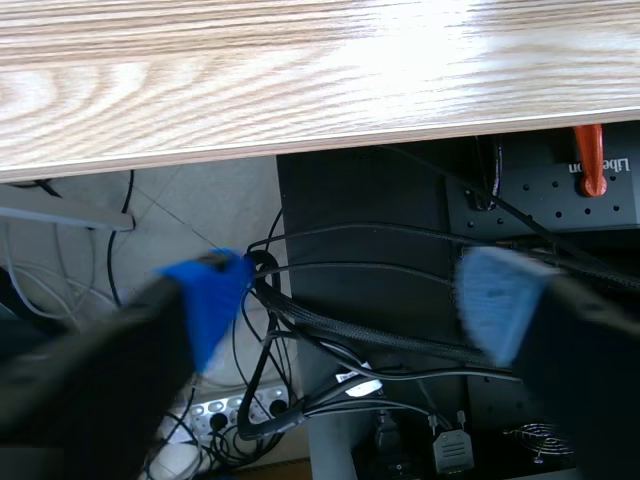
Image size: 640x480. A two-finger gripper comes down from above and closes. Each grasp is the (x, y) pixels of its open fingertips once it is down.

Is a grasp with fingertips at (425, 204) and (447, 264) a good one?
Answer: Yes

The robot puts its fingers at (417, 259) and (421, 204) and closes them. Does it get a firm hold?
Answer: Yes

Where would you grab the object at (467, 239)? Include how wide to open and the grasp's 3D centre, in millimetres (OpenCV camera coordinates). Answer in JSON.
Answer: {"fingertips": [[430, 248], [435, 220]], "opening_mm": 27, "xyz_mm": [103, -13, 367]}

